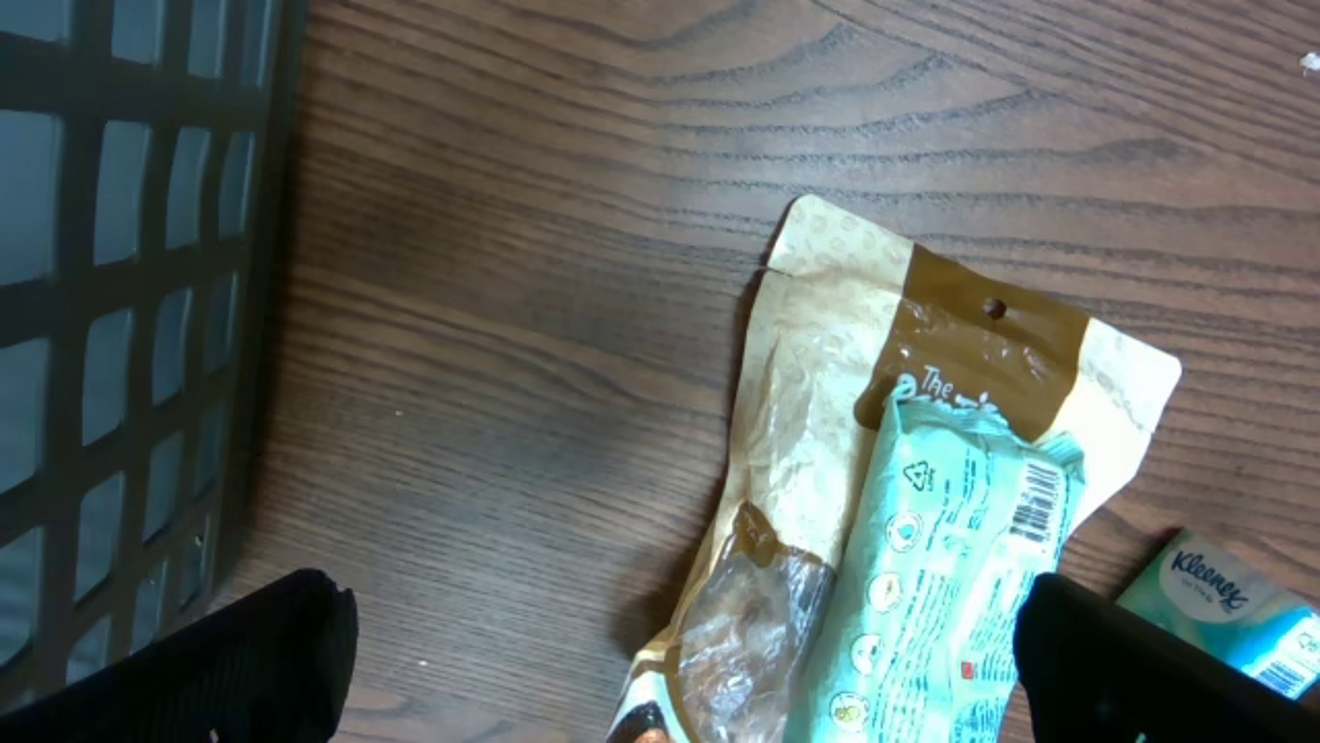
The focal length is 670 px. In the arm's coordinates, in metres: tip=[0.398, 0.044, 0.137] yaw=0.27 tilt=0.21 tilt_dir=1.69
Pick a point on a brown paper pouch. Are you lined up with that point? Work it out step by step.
Brown paper pouch: pixel (826, 351)
Spot straight below the gripper: (648, 367)
Error right in the image ≈ 0.056 m
Error up in the image ≈ 0.010 m
Image right, in the arm's axes = (cos(yaw), sin(yaw)) = (cos(0.27), sin(0.27)) = (0.964, 0.267)
Image up, in the arm's axes = (-sin(yaw), cos(yaw)) = (-0.267, 0.964)
Move = error right * image right + error up * image up = 0.056 * (0.964, 0.267) + 0.010 * (-0.267, 0.964) = (0.051, 0.025) m
New position = tip + move = (0.398, 0.044) + (0.051, 0.025) = (0.449, 0.069) m
Distance to move = sqrt(0.051^2 + 0.025^2) = 0.057 m
Lined up (within 0.02 m)? 0.057 >= 0.02, so no
